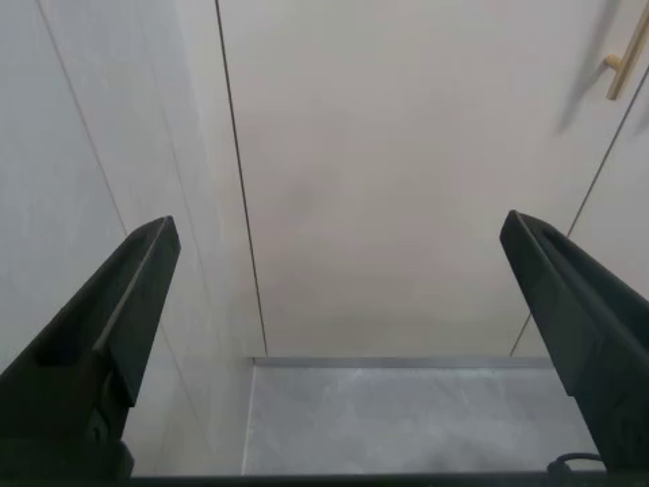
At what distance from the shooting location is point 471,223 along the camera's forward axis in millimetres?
564

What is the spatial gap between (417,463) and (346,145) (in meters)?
0.506

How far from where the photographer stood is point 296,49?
420 millimetres

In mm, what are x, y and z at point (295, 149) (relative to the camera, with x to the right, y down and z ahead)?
(-33, -104, 491)

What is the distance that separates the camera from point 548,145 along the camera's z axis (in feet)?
1.621

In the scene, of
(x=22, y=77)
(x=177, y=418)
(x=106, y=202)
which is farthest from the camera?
(x=177, y=418)

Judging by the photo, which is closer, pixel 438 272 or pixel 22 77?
pixel 22 77

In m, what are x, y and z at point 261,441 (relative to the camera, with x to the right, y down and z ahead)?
(-0.101, 0.318, 0.697)

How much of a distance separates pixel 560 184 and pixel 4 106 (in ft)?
1.774

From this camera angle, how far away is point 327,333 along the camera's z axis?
0.708 m

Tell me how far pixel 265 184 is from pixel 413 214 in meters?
0.185

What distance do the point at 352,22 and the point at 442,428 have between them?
2.044 ft

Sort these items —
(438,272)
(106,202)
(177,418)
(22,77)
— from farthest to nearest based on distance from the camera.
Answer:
1. (438,272)
2. (177,418)
3. (106,202)
4. (22,77)

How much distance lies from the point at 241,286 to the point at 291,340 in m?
0.146

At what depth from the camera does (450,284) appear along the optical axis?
0.635 meters

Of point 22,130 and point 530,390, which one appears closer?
point 22,130

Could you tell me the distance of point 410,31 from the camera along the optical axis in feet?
1.355

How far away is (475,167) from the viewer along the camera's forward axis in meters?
0.511

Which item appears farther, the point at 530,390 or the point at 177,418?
the point at 530,390

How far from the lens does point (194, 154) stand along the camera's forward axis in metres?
0.461

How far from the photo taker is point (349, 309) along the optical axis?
2.189 feet

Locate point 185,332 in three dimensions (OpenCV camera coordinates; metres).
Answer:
(-0.141, 0.090, 0.440)

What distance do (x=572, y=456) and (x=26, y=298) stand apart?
2.488 ft
